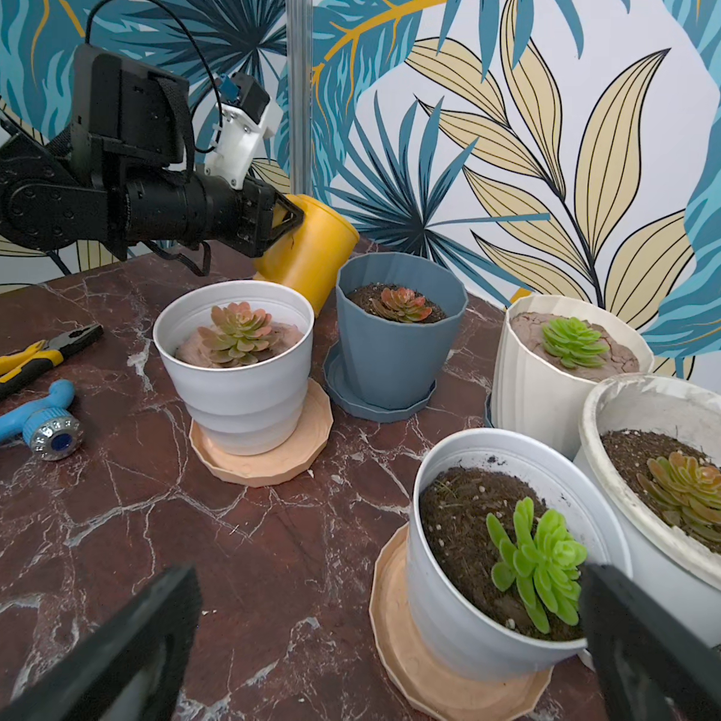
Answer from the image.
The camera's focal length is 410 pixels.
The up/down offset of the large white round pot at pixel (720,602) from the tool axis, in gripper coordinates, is 137 mm down.
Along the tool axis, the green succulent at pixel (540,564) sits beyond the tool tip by 103 mm.
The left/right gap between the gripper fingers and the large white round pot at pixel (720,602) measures 191 mm right.
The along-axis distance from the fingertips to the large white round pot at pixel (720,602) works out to 89 mm.
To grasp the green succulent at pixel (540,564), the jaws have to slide right.
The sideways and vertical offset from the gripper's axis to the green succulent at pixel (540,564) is 90 mm right and 126 mm down.
